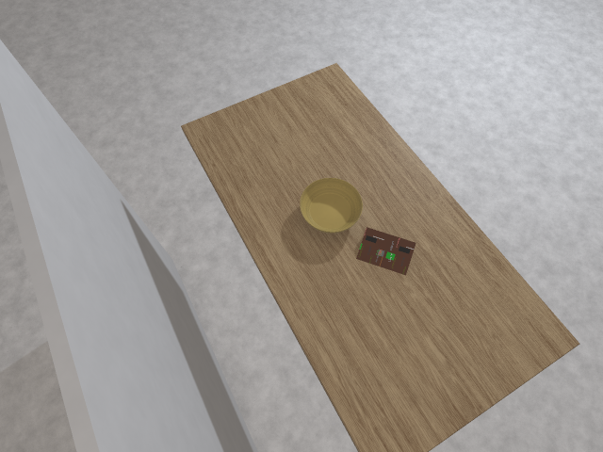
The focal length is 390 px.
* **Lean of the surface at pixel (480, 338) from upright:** 90 degrees
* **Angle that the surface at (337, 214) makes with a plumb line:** 90 degrees
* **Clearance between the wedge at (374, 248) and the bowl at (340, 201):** 2.8 centimetres
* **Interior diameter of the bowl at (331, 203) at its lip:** 16.2 centimetres
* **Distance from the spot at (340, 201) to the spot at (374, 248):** 16.5 centimetres
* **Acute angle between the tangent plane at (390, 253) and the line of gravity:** 68 degrees
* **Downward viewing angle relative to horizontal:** 63 degrees
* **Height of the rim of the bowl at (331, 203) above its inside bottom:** 3.7 centimetres
